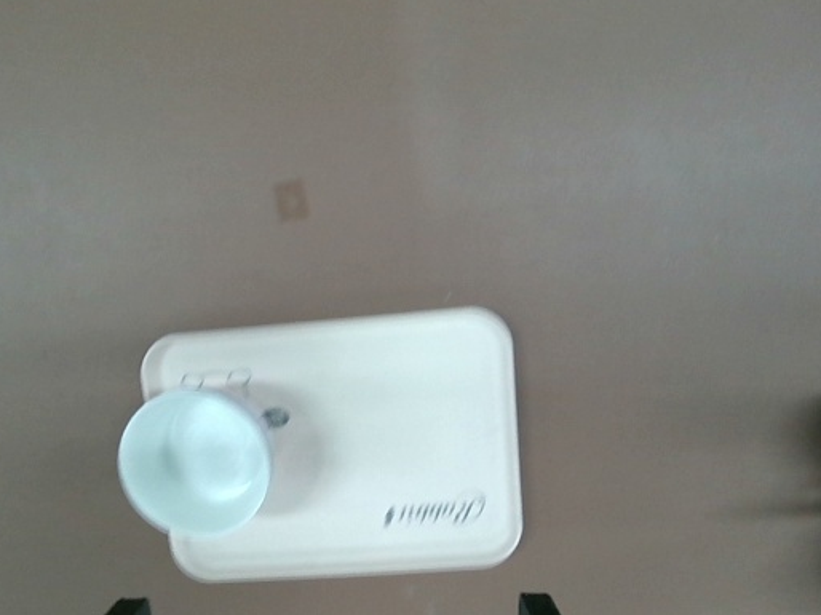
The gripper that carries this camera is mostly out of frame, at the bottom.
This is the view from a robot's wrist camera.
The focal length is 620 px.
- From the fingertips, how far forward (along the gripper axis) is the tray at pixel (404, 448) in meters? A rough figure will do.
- 0.35 m
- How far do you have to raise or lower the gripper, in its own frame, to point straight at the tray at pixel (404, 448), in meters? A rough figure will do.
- down by 0.03 m
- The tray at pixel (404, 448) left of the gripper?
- no
